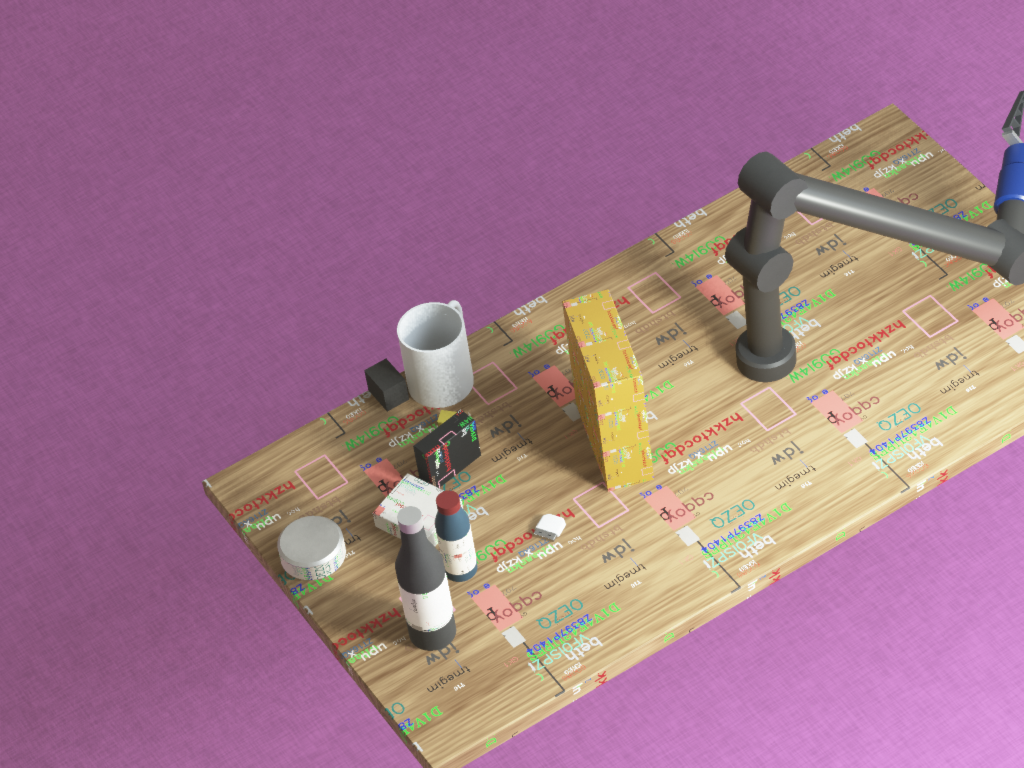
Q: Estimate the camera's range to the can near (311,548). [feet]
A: 14.4 ft
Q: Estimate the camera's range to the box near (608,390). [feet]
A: 14.1 ft
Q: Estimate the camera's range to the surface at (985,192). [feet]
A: 15.5 ft
